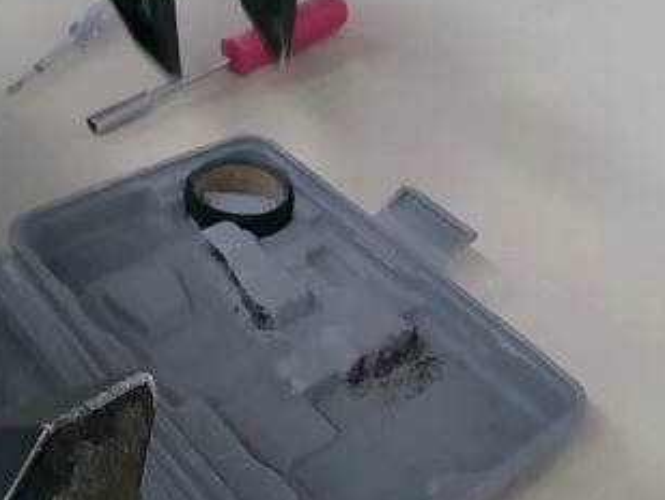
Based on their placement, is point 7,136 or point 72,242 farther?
point 7,136

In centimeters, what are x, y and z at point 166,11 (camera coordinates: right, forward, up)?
(-6.5, 34.3, 9.2)

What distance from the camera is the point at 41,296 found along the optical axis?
0.304m

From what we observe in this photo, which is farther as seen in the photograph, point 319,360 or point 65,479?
point 319,360

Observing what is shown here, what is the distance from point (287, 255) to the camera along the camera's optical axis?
13.08 inches

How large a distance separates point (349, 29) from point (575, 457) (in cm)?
31.7

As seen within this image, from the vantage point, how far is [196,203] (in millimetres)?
344

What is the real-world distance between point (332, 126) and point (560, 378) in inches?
7.86

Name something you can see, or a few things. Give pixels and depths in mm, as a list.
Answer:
- grey plastic tool case (386, 417): 271 mm

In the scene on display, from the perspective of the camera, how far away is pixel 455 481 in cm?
24.9

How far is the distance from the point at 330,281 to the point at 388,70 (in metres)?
0.197

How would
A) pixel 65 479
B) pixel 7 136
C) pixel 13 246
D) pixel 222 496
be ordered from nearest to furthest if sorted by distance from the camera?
pixel 65 479
pixel 222 496
pixel 13 246
pixel 7 136

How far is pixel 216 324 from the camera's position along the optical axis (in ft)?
0.988

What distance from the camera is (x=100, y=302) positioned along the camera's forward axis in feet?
1.017

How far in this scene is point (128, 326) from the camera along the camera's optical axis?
0.300 metres

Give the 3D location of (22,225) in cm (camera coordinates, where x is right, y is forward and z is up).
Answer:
(-11.7, 32.5, 0.9)

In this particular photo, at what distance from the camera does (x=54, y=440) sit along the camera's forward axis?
72 millimetres

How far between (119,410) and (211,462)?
6.59 inches
